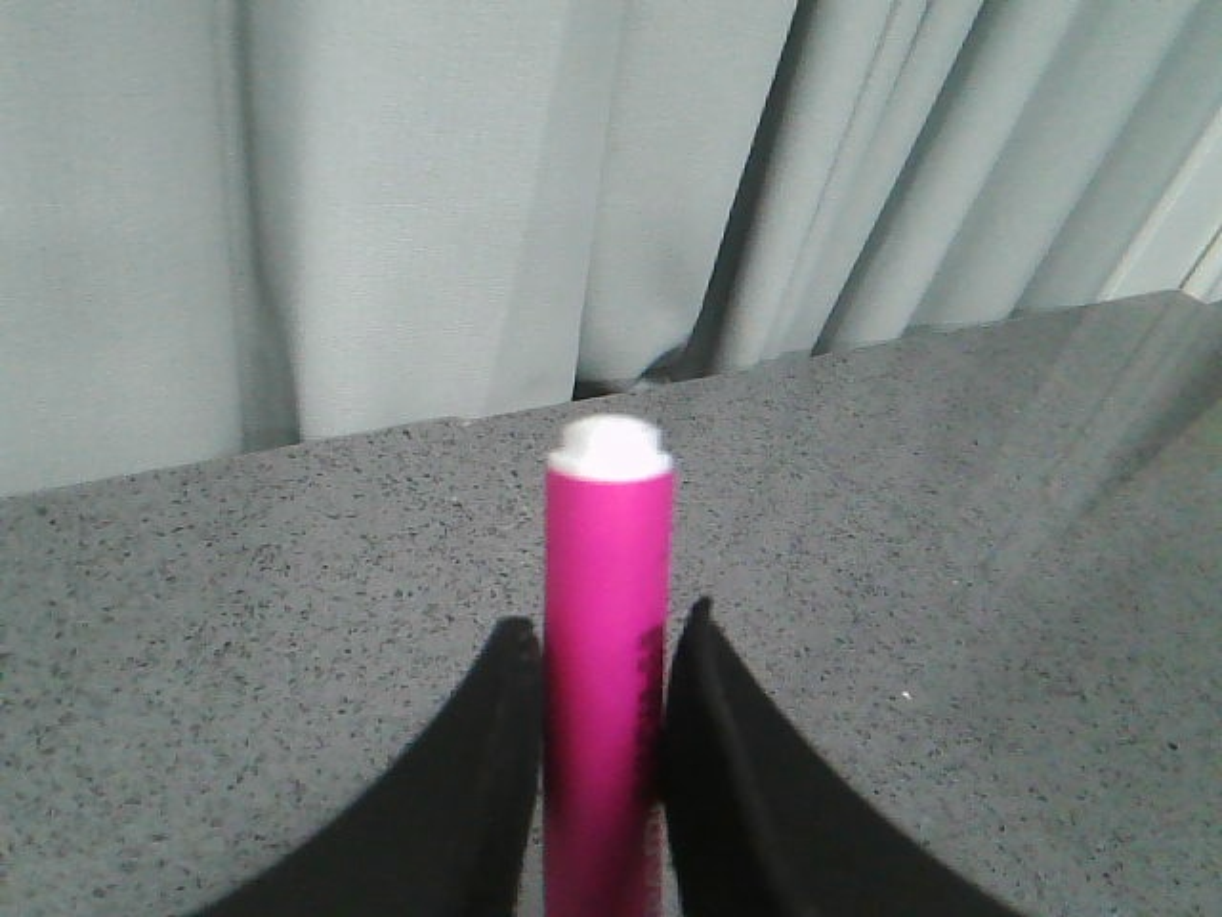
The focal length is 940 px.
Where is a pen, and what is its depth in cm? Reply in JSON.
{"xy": [608, 575], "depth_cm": 9.5}
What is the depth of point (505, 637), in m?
0.106
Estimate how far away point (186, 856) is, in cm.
23.8
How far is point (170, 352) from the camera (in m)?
0.312
